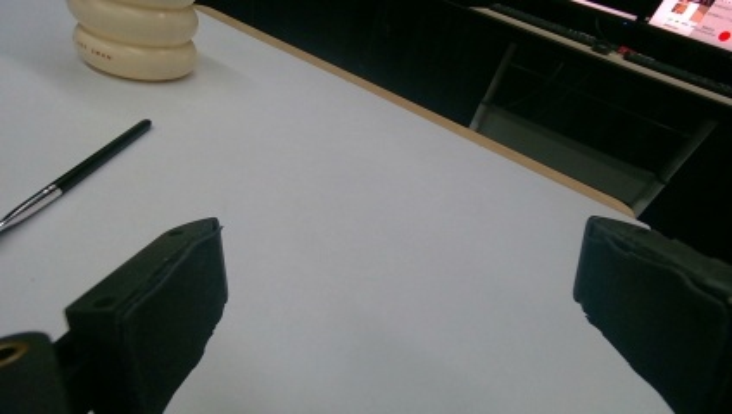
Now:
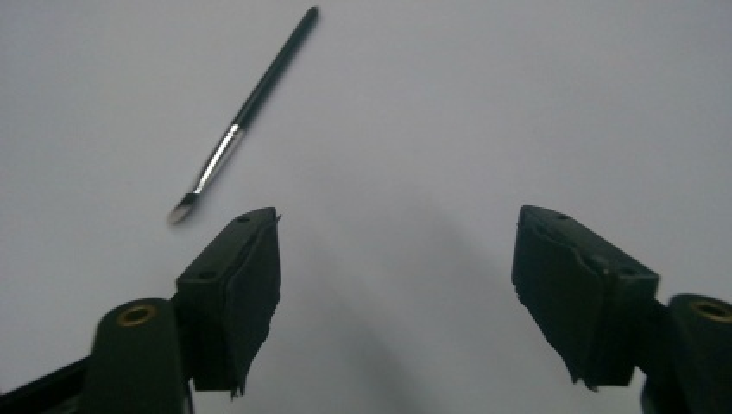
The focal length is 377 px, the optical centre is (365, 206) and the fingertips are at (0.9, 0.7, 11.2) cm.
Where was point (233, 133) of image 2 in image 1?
[50, 190]
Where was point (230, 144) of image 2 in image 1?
[45, 197]
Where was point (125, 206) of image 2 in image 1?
out of view
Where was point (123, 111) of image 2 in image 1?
out of view
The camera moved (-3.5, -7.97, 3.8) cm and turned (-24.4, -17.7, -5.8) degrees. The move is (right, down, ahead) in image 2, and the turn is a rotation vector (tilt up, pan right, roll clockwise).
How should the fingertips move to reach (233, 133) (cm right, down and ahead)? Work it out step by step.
Same point in image 1: (50, 190)
Lens distortion: small
Corrected for the turn = (50, 190) rotated by (24.4, 17.7, 5.8) degrees = (198, 9)
Disparity in y = 9 - 133 = -124 px
Pixels from centre = 9 - 206 = -197 px
Depth = (focal length * move down - pixels from centre * move ahead) / disparity = (377 * (-7.97) - (-197) * 3.8) / (-124) = (-3004.69 - (-748.6)) / (-124) = -2256.09 / (-124) = 18.2 cm
Right of the camera = (x - centre x) * depth / focal length = (233 - 365) * 18.2 / 377 = -6.4 cm
Down from the camera = (y - centre y) * depth / focal length = (133 - 206) * 18.2 / 377 = -3.5 cm
Offset = (right, down, depth) - fingertips = (-6.4, -3.5, 18.2) - (0.9, 0.7, 11.2) = (-7.3, -4.2, 7.0) cm
Between the fingers? no
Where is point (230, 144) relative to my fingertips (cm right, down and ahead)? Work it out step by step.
Same point in image 1: (45, 197)
Lens distortion: small
Corrected for the turn = (45, 197) rotated by (24.4, 17.7, 5.8) degrees = (195, 16)
Disparity in y = 16 - 144 = -128 px
Pixels from centre = 16 - 206 = -190 px
Depth = (focal length * move down - pixels from centre * move ahead) / disparity = (377 * (-7.97) - (-190) * 3.8) / (-128) = (-3004.69 - (-722)) / (-128) = -2282.69 / (-128) = 17.8 cm
Right of the camera = (x - centre x) * depth / focal length = (230 - 365) * 17.8 / 377 = -6.4 cm
Down from the camera = (y - centre y) * depth / focal length = (144 - 206) * 17.8 / 377 = -2.9 cm
Offset = (right, down, depth) - fingertips = (-6.4, -2.9, 17.8) - (0.9, 0.7, 11.2) = (-7.3, -3.6, 6.6) cm
Between the fingers? no
